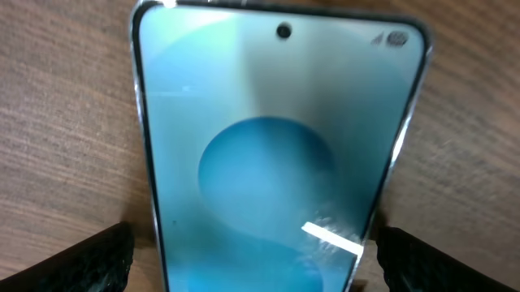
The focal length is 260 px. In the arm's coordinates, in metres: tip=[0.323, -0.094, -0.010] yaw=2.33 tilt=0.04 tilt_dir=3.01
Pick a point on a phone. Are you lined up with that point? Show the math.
Phone: pixel (277, 85)
Going straight down, the gripper lands at: (257, 239)
Offset right in the image ≈ 0.004 m
Offset up in the image ≈ 0.057 m
Image right, in the arm's axes = (cos(yaw), sin(yaw)) = (cos(2.33), sin(2.33)) = (-0.688, 0.725)
Image up, in the arm's axes = (-sin(yaw), cos(yaw)) = (-0.725, -0.688)
Move = offset right * image right + offset up * image up = 0.004 * (-0.688, 0.725) + 0.057 * (-0.725, -0.688) = (-0.044, -0.036) m
Goal = tip + move = (0.323, -0.094) + (-0.044, -0.036) = (0.279, -0.130) m
Distance to move = sqrt((-0.044)^2 + (-0.036)^2) = 0.057 m
Lined up (within 0.02 m)? 0.057 >= 0.02, so no
